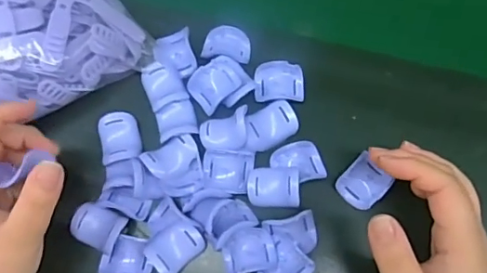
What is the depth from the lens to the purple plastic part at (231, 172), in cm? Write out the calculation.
Edges: (202, 166), (254, 166)
Real size across the view ≈ 3.8 cm
Size in the image = 254 − 202 = 52 px
Focal length ≈ 520 px
Depth = focal length × real size ÷ size in the image = 520 × 3.8 ÷ 52 = 38.0 cm
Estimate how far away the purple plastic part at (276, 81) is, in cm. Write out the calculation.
Edges: (254, 80), (303, 80)
Real size across the view ≈ 3.8 cm
Size in the image = 303 − 254 = 49 px
Depth = focal length × real size ÷ size in the image = 520 × 3.8 ÷ 49 = 40.3 cm
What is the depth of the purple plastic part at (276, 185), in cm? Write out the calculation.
Edges: (246, 188), (299, 188)
Real size across the view ≈ 3.7 cm
Size in the image = 299 − 246 = 53 px
Depth = focal length × real size ÷ size in the image = 520 × 3.7 ÷ 53 = 36.3 cm
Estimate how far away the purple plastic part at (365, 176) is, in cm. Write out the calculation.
Edges: (381, 169), (347, 203)
Real size across the view ≈ 3.5 cm
Size in the image = √((381 − 347)² + (203 − 169)²) = 48 px
Depth = focal length × real size ÷ size in the image = 520 × 3.5 ÷ 48 = 37.9 cm
